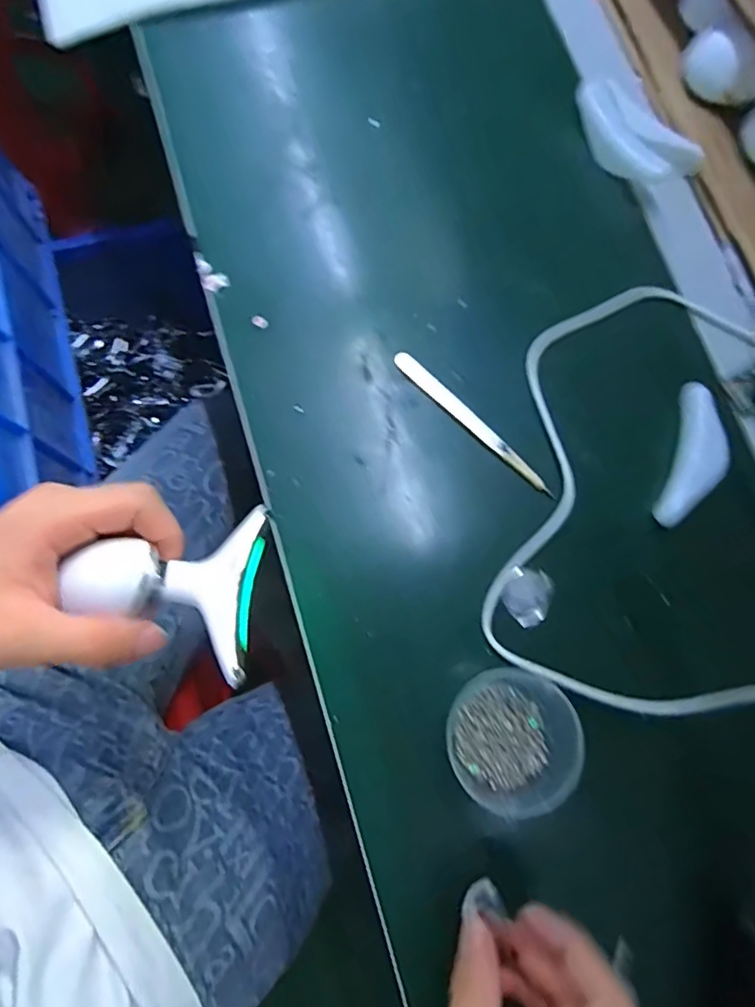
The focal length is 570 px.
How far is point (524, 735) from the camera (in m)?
0.277
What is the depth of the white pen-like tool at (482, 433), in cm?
35.8
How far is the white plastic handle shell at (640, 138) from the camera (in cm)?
39.3
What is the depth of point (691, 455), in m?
0.339
